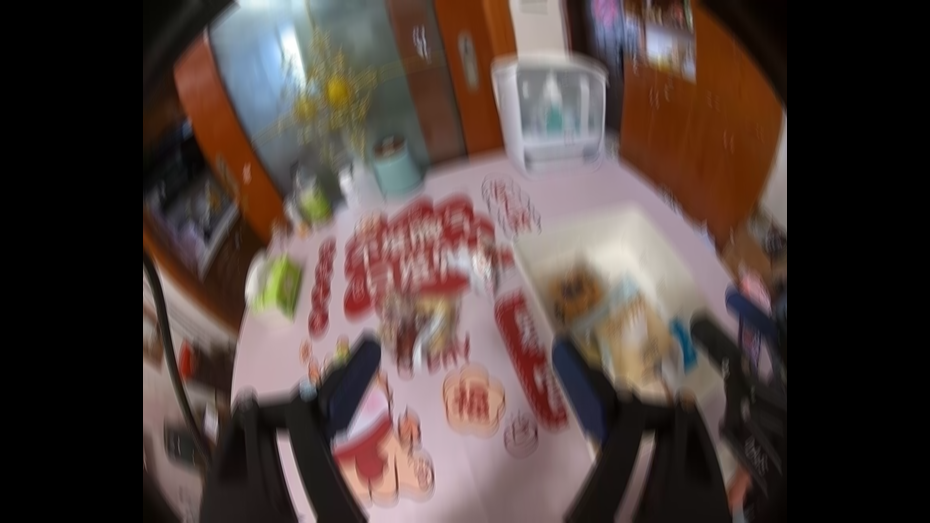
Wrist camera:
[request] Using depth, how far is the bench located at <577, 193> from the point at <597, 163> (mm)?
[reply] 184mm
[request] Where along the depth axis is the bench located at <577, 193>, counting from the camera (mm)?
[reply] 513mm
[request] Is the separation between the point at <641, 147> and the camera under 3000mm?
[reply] Yes
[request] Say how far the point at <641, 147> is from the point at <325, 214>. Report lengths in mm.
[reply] 2270mm
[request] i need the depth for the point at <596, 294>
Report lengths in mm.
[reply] 296mm
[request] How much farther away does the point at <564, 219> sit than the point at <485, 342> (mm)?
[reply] 121mm
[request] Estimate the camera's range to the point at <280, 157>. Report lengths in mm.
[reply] 525mm
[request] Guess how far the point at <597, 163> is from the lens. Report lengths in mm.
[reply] 581mm
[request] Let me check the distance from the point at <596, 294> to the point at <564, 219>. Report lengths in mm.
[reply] 220mm
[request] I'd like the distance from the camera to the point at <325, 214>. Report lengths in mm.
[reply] 611mm
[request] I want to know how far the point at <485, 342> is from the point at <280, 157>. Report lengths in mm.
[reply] 745mm
